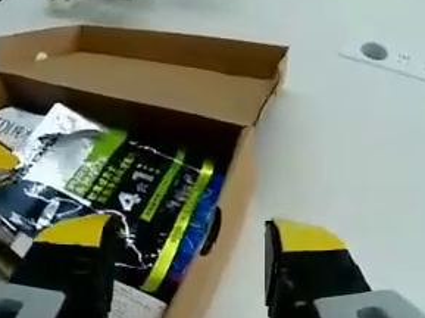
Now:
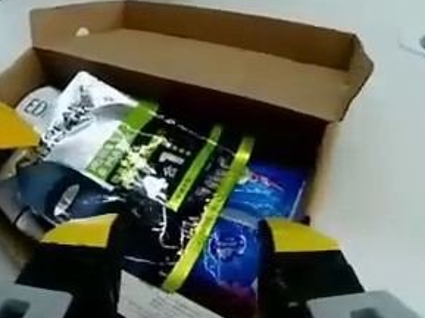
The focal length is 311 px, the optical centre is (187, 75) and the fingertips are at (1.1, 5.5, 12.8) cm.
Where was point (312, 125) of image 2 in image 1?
[230, 131]
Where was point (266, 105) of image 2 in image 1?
[195, 116]
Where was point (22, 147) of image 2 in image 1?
[2, 168]
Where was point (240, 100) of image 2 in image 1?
[175, 114]
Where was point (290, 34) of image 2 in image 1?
[225, 50]
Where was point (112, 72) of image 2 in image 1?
[68, 94]
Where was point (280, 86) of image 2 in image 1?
[210, 98]
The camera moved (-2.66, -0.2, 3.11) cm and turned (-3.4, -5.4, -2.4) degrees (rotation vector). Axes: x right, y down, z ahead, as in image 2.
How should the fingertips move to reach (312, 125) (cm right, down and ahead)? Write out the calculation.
Same point in image 1: (230, 131)
Lens distortion: too large to triangulate
Depth by eye ≈ 17.1 cm
Right of the camera ≈ 7.3 cm
Down from the camera ≈ 3.0 cm
From the fingertips = (right, down, depth) - fingertips = (7.3, 3.0, 17.1) - (1.1, 5.5, 12.8) = (6.2, -2.5, 4.3) cm
Between the fingers? no
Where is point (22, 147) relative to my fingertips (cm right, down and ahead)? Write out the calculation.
Same point in image 1: (2, 168)
Lens distortion: too large to triangulate
Depth by eye ≈ 21.0 cm
Right of the camera ≈ -12.7 cm
Down from the camera ≈ 5.5 cm
From the fingertips = (right, down, depth) - fingertips = (-12.7, 5.5, 21.0) - (1.1, 5.5, 12.8) = (-13.8, 0.0, 8.2) cm
Between the fingers? no
